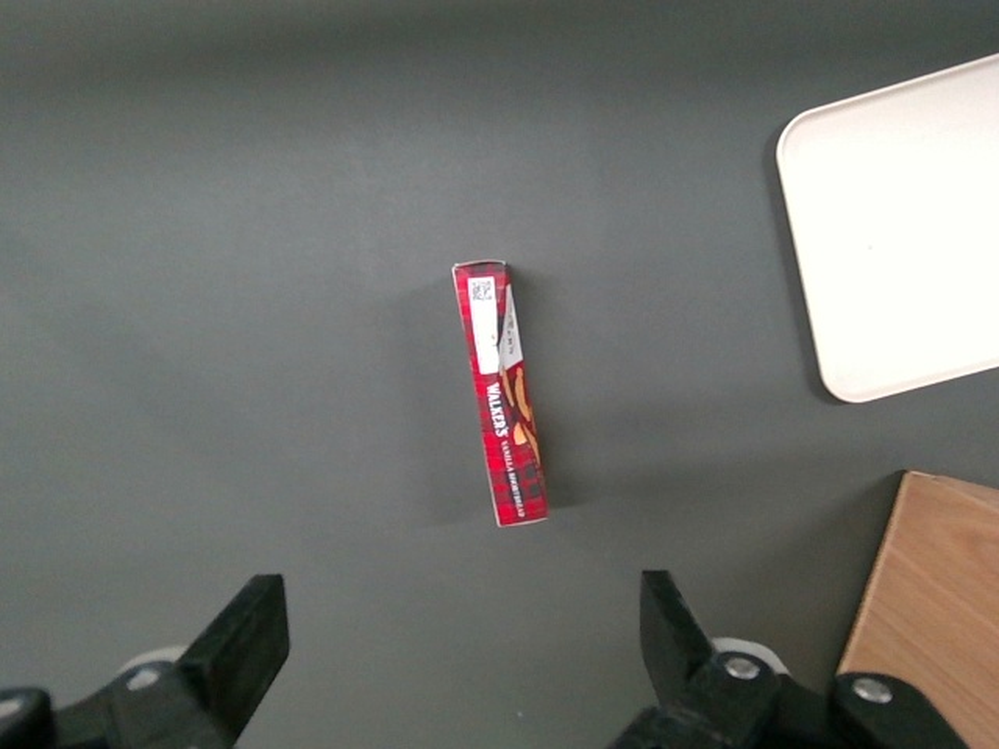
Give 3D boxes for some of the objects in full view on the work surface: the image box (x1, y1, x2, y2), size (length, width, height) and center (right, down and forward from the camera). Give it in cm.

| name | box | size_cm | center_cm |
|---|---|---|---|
| red Walkers box | [453, 261, 548, 527] | [20.7, 4.2, 11.1] | [0.4, 1.1, 51.4] |

